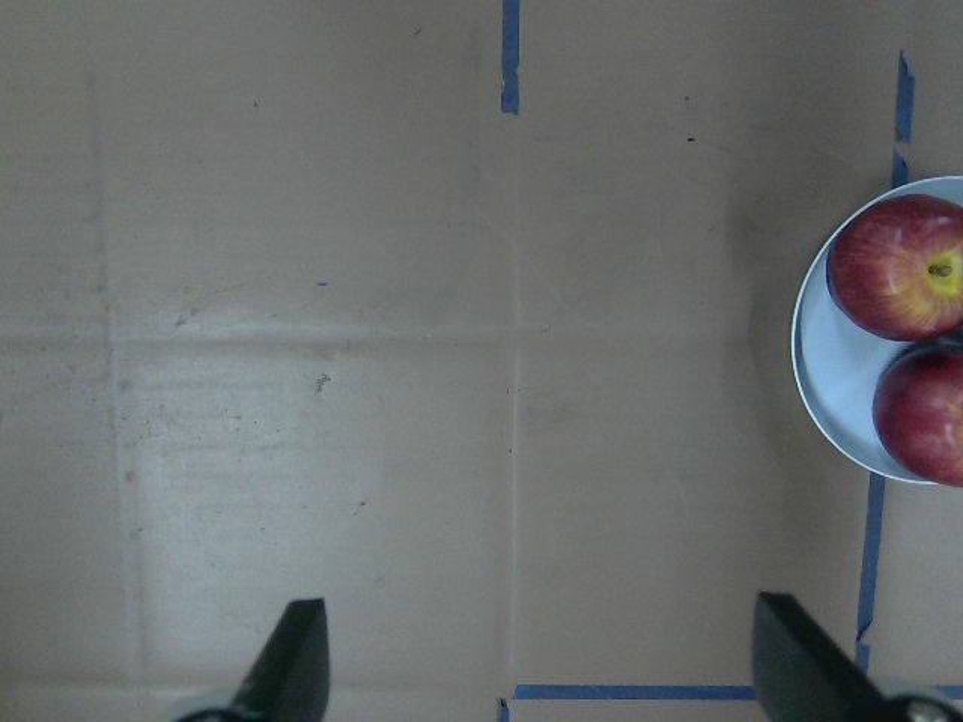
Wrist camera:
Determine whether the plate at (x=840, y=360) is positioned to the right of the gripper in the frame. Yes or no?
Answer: yes
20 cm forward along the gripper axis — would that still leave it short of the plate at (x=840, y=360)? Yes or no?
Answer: yes
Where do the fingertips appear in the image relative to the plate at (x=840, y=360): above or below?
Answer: below
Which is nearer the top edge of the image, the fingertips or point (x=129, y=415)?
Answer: point (x=129, y=415)
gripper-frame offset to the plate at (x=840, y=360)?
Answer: 20.2 cm right / 3.2 cm up / 27.0 cm forward
